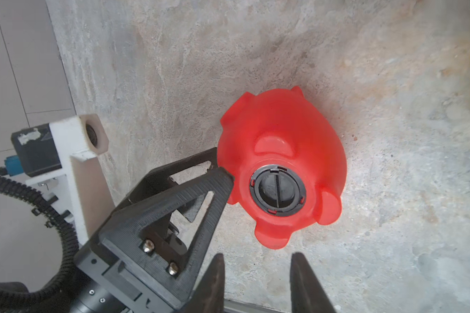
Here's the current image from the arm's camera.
Left or right: which way must the jaws travel to line up with the black plug? right
Looking at the image, is the red piggy bank situated on the gripper's left or right? right
how far ahead along the gripper direction is the black plug 7.9 centimeters
What's the along-axis gap between the gripper tips and the red piggy bank? 8.2 centimeters
